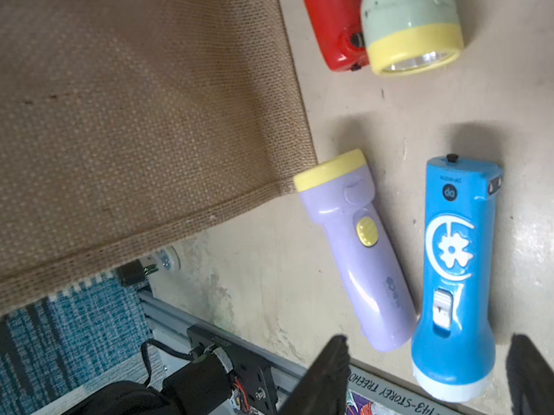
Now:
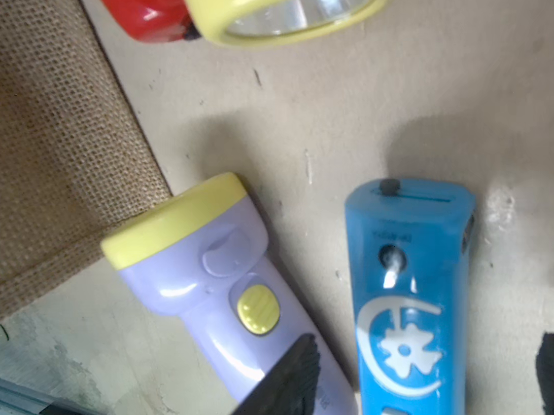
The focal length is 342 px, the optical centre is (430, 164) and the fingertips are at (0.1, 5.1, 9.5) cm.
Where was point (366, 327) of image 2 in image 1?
[431, 234]
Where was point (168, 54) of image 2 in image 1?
[332, 77]
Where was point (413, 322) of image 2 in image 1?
[458, 232]
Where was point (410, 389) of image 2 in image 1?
[453, 276]
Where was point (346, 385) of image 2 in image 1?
[410, 301]
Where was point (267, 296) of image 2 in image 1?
[372, 224]
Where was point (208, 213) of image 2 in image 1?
[349, 167]
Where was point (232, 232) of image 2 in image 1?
[360, 181]
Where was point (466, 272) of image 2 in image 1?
[493, 214]
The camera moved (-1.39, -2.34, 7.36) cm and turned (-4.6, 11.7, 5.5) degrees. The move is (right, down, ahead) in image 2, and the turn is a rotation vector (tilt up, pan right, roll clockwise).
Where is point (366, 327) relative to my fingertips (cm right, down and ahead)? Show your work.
Same point in image 1: (431, 234)
Lens distortion: small
Without the rotation = (431, 234) rotated by (4.6, -11.7, -5.5) degrees = (366, 210)
Shift in y = 210 − 327 = -117 px
Pixels from centre = 210 − 164 = 46 px
Depth = (focal length × move down − pixels from centre × move ahead) ÷ shift = (342 × (-2.34) − 46 × 7.36) ÷ (-117) = (-800.28 − 338.56) ÷ (-117) = -1138.84 ÷ (-117) = 9.7 cm
Right of the camera ≈ -1.8 cm
Down from the camera ≈ 4.3 cm
Offset = (right, down, depth) − fingertips = (-1.8, 4.3, 9.7) − (0.1, 5.1, 9.5) = (-1.9, -0.8, 0.2) cm
If I closed now, would that point be between the fingertips? maybe
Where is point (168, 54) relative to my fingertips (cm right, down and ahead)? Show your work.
Same point in image 1: (332, 77)
Lens distortion: small
Without the rotation = (332, 77) rotated by (4.6, -11.7, -5.5) degrees = (236, 52)
Shift in x = 236 − 168 = 68 px
Pixels from centre = 236 − 430 = -194 px
Depth = (focal length × move right − pixels from centre × move ahead) ÷ shift = (342 × (-1.39) − (-194) × 7.36) ÷ 68 = (-475.38 − (-1427.84)) ÷ 68 = 952.46 ÷ 68 = 14.0 cm
Right of the camera ≈ -10.7 cm
Down from the camera ≈ -4.2 cm
Offset = (right, down, depth) − fingertips = (-10.7, -4.2, 14.0) − (0.1, 5.1, 9.5) = (-10.8, -9.3, 4.5) cm
If I closed now, would that point be between the fingertips? no
